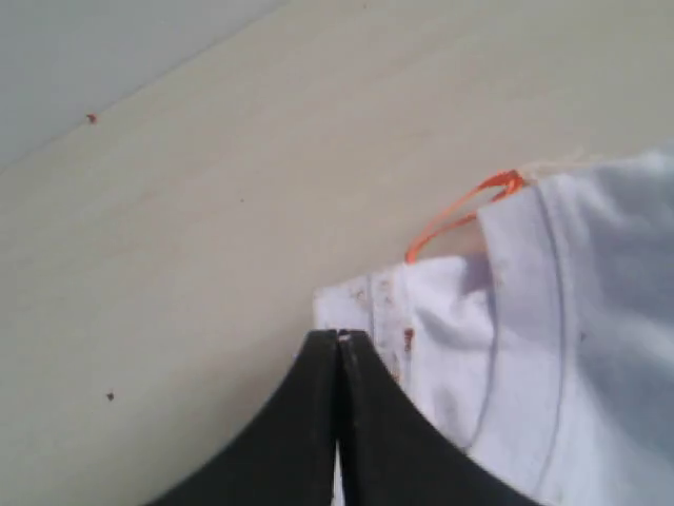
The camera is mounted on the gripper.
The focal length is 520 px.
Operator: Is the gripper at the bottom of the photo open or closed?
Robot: It looks closed.
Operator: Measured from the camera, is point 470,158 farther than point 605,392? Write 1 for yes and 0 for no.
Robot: 1
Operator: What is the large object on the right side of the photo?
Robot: It is a piece of white fabric with visible seams or hems.
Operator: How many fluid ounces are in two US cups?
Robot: Two US cups equal 16 US fluid ounces.
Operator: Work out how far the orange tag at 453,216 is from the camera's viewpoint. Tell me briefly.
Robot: The camera is separated from the orange tag at 453,216 by 0.188 m.
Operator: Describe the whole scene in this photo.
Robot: A white piece of fabric lies on a pale beige surface, with a thin orange loop sticking out from its upper edge. A few small dark and reddish specks are scattered on the surface. The dark, pointed tip of a gripper reaches in from the bottom, just over the fabric's edge.
